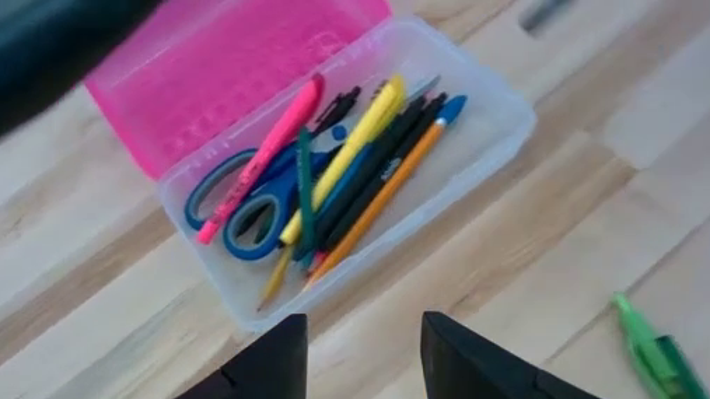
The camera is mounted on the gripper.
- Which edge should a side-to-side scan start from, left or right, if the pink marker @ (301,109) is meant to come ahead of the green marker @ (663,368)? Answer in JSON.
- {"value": "left"}
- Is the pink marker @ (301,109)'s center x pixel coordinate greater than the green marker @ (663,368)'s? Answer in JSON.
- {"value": "no"}
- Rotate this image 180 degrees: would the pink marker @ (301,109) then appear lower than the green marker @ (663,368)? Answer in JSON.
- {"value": "yes"}
